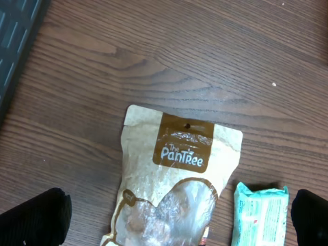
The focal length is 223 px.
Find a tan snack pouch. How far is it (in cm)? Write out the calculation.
Pixel: (177, 170)
Opposite edges: (121, 175), (219, 195)
Apparent span = sqrt((219 - 121)^2 + (195 - 175)^2) = 100 px
Real span ≈ 12.8 cm
Depth = focal length * real span / apparent span = 223 * 12.8 / 100 = 28.5 cm
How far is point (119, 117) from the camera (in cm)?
28.7
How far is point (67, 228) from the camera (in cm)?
9.6
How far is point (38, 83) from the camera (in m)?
0.272
